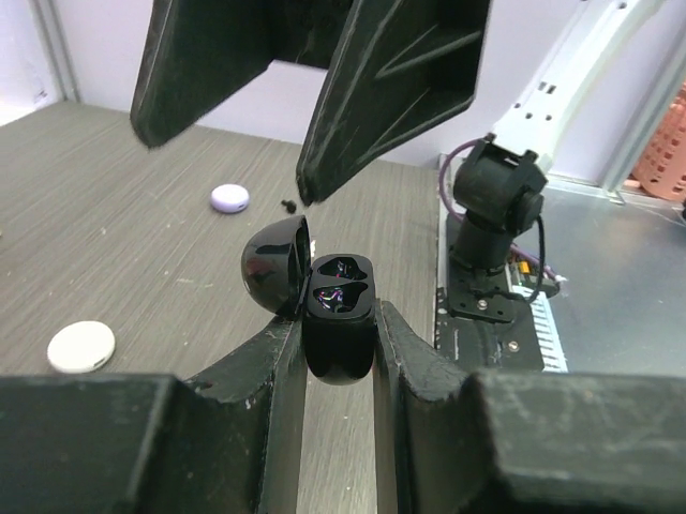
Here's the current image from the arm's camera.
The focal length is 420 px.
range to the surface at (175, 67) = 5 inches.
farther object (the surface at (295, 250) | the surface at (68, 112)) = The surface at (68, 112).
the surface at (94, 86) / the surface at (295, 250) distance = 34 inches.
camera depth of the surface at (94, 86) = 31 inches.
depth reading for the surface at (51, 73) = 30 inches.
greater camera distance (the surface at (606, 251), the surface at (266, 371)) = The surface at (606, 251).
